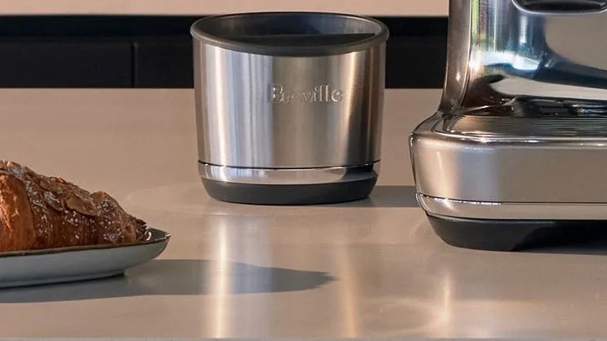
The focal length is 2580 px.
> What does the stainless steel knock box measure across? (in m) Round it.
From the image, the width of the stainless steel knock box is estimated at 0.1 m.
> Looking at this photo, what's the depth of the stainless steel knock box? (in m) Round it.
The camera's distance to the stainless steel knock box comes out to 1.5 m.
